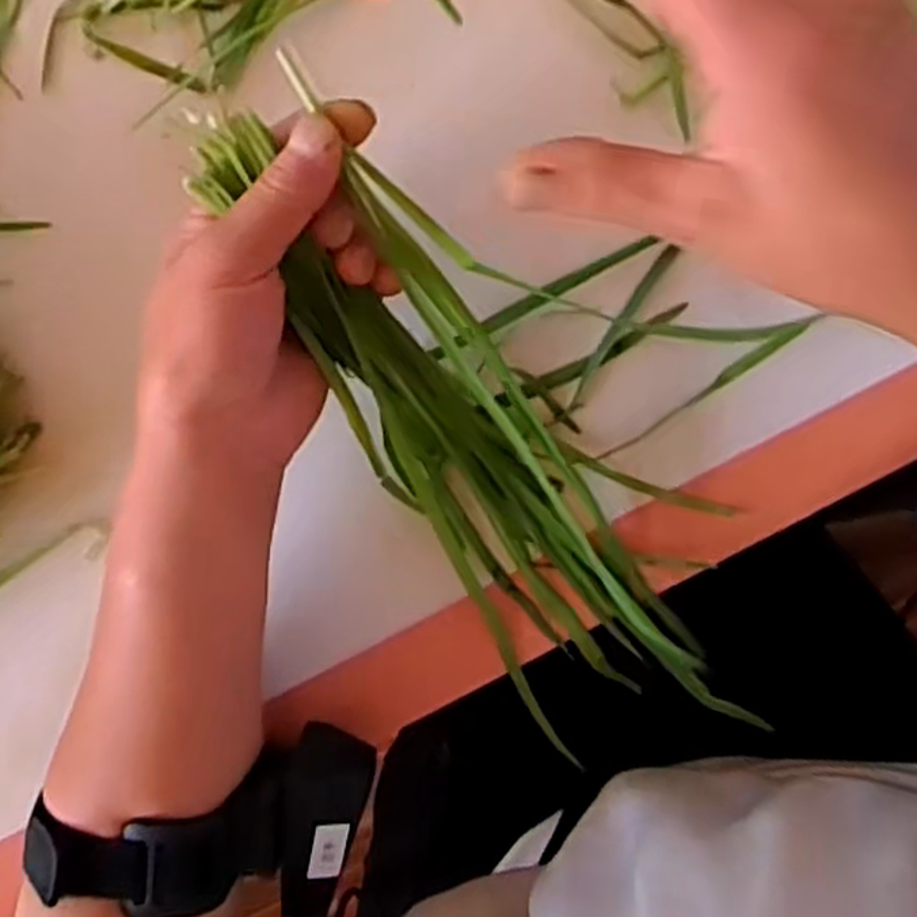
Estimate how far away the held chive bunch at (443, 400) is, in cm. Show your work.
Edge pixels: (211, 117), (763, 725)
Physical size ≈ 30.7 cm
Size in pixels = √((763 − 211)² + (725 − 117)²) = 821 px
Focal length ≈ 980 px
Depth = focal length × physical size ÷ size in pixels = 980 × 30.7 ÷ 821 = 36.6 cm
